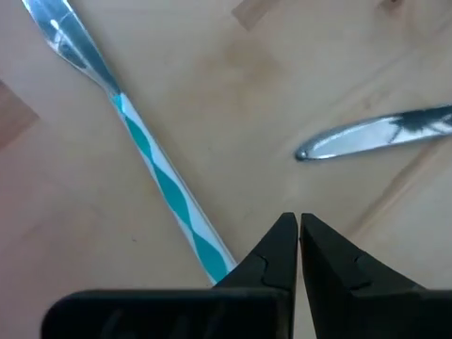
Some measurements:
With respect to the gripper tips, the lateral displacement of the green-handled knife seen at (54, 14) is 104 millimetres to the left.
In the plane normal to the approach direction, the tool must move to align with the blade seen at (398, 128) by 55 millimetres to the right and 23 millimetres up.
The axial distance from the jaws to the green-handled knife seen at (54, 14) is 49 millimetres.
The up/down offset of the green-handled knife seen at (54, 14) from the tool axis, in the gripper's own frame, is 75 millimetres up.
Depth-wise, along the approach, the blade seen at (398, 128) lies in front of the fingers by 58 millimetres.
